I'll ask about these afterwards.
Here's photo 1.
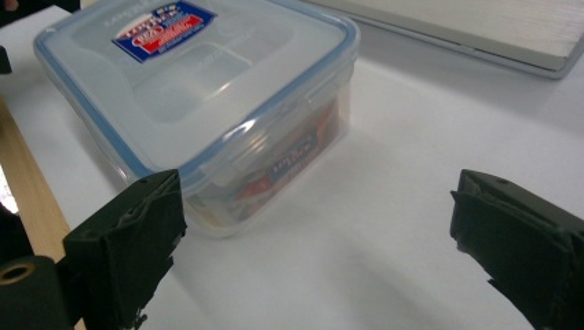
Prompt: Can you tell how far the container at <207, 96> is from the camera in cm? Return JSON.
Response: {"value_cm": 13.9}

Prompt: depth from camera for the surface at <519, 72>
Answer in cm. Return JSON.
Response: {"value_cm": 19.8}

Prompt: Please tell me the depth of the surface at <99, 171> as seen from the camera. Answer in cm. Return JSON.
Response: {"value_cm": 21.1}

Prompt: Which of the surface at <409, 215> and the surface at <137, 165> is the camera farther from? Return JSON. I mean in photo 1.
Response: {"value": "surface at <409, 215>"}

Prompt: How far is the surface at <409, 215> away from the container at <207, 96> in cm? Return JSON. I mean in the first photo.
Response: {"value_cm": 11.7}

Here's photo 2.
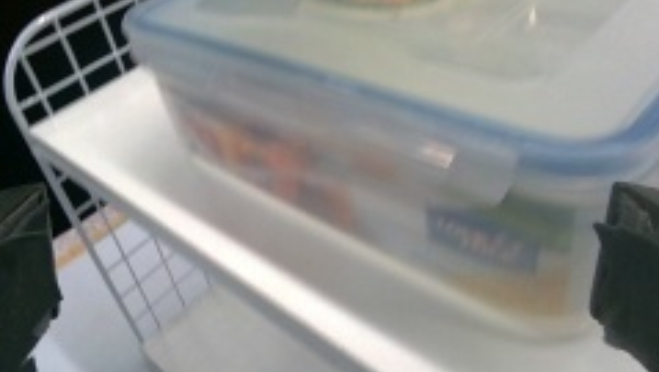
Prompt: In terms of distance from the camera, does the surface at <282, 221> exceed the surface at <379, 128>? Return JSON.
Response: {"value": true}

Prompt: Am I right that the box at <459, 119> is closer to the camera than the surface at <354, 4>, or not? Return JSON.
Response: {"value": true}

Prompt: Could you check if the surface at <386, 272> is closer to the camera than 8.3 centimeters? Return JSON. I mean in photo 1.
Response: {"value": false}

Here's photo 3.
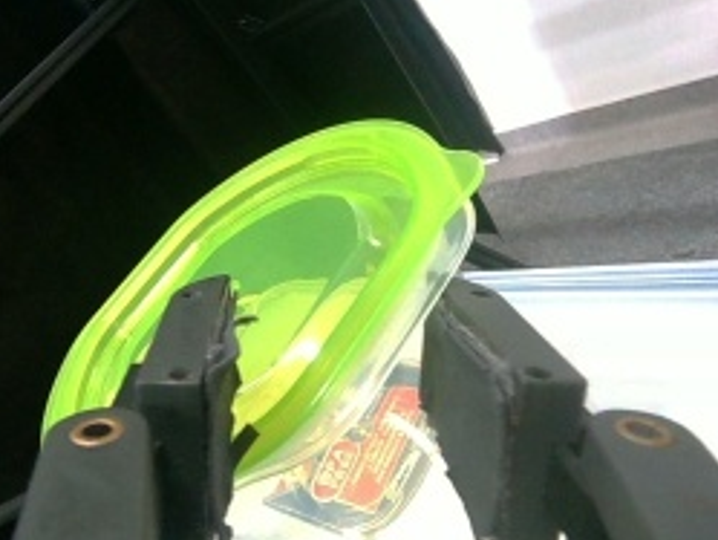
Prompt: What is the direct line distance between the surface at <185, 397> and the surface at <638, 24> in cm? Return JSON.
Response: {"value_cm": 168.3}

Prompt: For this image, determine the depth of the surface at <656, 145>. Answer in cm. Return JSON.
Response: {"value_cm": 161.6}

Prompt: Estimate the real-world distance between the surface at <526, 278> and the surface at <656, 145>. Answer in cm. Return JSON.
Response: {"value_cm": 160.3}

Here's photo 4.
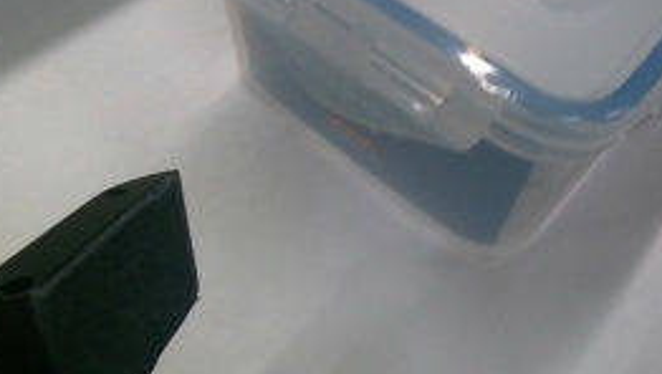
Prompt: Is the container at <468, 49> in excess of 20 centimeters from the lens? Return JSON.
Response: {"value": false}

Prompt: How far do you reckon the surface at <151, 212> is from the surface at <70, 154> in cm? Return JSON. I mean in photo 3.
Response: {"value_cm": 20.3}

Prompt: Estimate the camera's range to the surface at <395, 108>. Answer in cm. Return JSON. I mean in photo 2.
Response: {"value_cm": 15.2}

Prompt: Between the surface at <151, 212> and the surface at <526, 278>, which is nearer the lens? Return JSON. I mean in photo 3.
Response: {"value": "surface at <526, 278>"}

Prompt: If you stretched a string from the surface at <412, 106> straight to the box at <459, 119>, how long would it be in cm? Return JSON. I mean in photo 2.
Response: {"value_cm": 1.3}

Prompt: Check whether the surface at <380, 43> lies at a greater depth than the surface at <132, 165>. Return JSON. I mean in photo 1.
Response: {"value": true}

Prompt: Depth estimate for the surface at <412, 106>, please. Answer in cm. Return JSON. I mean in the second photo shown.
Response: {"value_cm": 15.0}

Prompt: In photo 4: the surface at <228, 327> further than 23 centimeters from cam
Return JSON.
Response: {"value": false}

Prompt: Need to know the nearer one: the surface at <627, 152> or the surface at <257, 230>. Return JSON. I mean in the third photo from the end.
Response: {"value": "surface at <627, 152>"}

